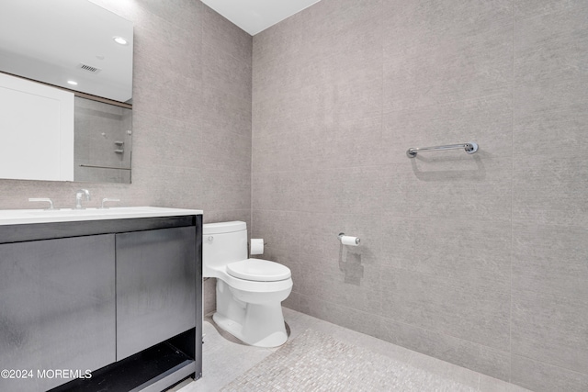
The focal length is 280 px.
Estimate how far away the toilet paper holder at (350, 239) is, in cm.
192.5
